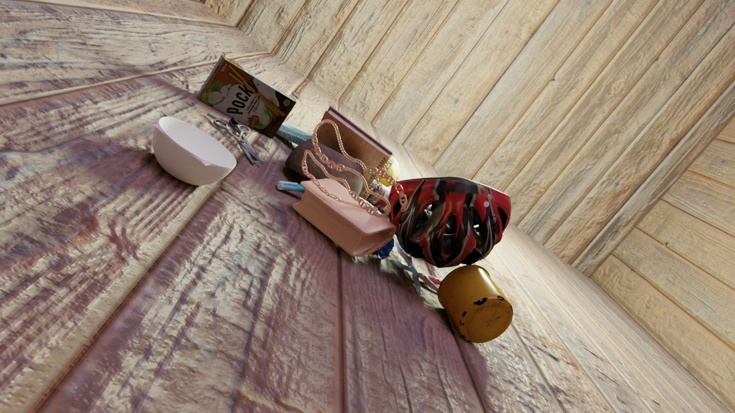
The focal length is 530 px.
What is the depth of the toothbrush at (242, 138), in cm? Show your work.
Opposite edges: (234, 117), (257, 161)
Real span parallel to the image plane ≈ 10.0 cm
Span in pixels = sqrt((257 - 234)^2 + (161 - 117)^2) = 50 px
Distance from the camera = focal length * real span / span in pixels = 530 * 10.0 / 50 = 106.0 cm
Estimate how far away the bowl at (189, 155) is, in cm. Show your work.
Opposite edges: (153, 124), (231, 171)
Real span parallel to the image plane ≈ 12.2 cm
Span in pixels = sqrt((231 - 153)^2 + (171 - 124)^2) = 91 px
Distance from the camera = focal length * real span / span in pixels = 530 * 12.2 / 91 = 71.1 cm
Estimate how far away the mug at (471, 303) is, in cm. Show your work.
Opposite edges: (451, 271), (498, 336)
Real span parallel to the image plane ≈ 13.7 cm
Span in pixels = sqrt((498 - 451)^2 + (336 - 271)^2) = 80 px
Distance from the camera = focal length * real span / span in pixels = 530 * 13.7 / 80 = 90.8 cm
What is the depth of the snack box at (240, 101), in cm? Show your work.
Opposite edges: (208, 76), (283, 122)
Real span parallel to the image plane ≈ 19.2 cm
Span in pixels = sqrt((283 - 208)^2 + (122 - 76)^2) = 88 px
Distance from the camera = focal length * real span / span in pixels = 530 * 19.2 / 88 = 115.6 cm
